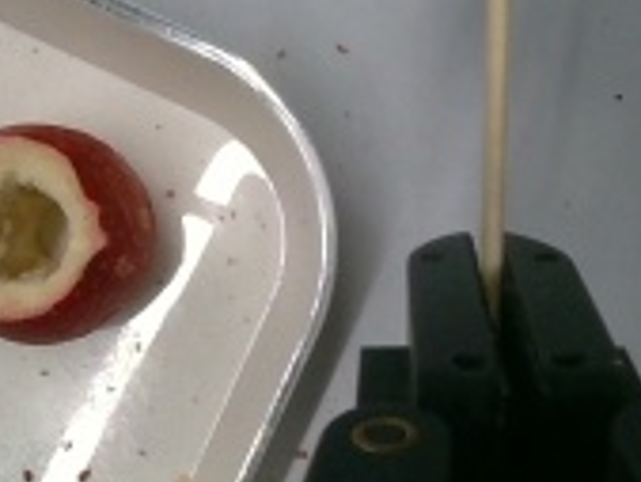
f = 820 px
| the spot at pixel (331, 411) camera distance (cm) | 13.2 |
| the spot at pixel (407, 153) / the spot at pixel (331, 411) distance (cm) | 4.3 |
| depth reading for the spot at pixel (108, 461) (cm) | 13.2 |
